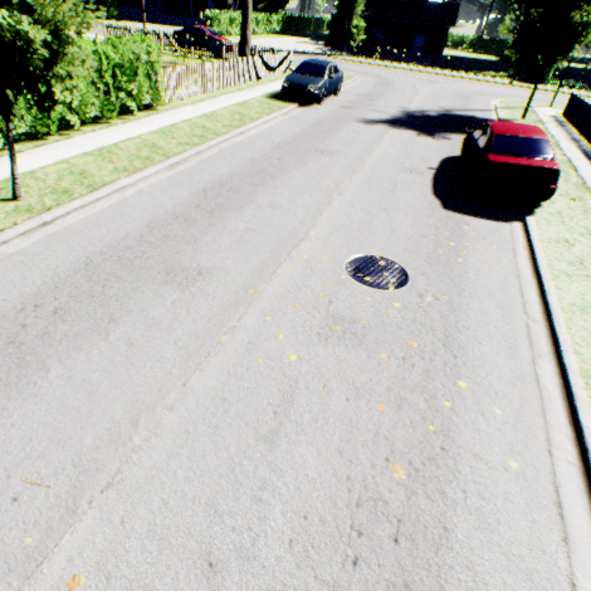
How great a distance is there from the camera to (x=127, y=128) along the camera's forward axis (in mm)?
12204

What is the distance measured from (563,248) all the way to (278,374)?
7.15 m

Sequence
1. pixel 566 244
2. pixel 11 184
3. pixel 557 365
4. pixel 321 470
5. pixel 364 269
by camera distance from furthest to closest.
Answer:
pixel 566 244 > pixel 11 184 > pixel 364 269 > pixel 557 365 > pixel 321 470

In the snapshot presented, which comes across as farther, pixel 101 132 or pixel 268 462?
pixel 101 132

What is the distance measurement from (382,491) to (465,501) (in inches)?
31.9

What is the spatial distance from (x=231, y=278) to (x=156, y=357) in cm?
199

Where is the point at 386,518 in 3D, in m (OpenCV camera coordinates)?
(0.83, 2.03, 3.80)

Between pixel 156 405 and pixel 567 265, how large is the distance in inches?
311

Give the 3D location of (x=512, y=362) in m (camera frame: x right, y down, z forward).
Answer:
(3.00, 0.92, 5.70)

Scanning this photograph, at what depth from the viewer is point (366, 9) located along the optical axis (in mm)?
46929

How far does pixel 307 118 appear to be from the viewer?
16.2m

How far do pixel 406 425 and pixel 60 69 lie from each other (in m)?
8.20

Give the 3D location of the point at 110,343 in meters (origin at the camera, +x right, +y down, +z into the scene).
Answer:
(-2.37, 0.61, 5.10)

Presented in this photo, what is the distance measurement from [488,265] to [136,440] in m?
6.84

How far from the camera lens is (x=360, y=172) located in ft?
37.4

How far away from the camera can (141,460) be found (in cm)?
394

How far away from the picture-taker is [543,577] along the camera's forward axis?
358cm

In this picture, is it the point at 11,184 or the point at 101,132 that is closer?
the point at 11,184

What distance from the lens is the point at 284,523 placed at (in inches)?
144

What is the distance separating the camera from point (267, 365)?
512cm

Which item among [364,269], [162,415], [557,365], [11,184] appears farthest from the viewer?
[11,184]

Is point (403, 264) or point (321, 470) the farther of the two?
point (403, 264)

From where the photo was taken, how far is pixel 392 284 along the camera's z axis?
693 cm
